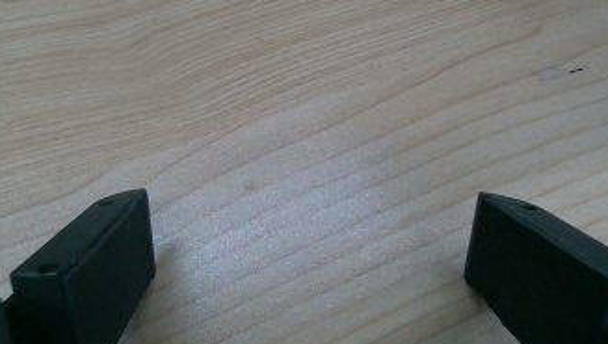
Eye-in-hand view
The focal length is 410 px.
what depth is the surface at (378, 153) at Looks like 12.3 centimeters.
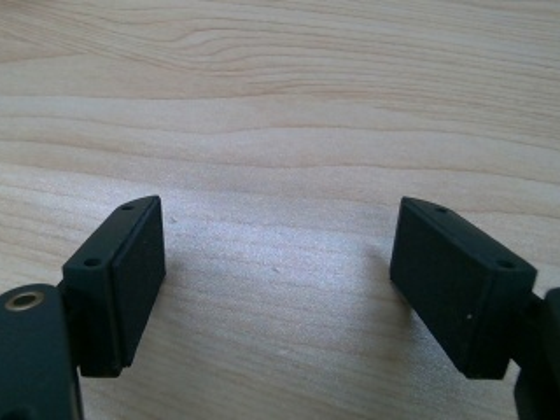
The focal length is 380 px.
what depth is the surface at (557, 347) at Looks like 5.3 centimeters.
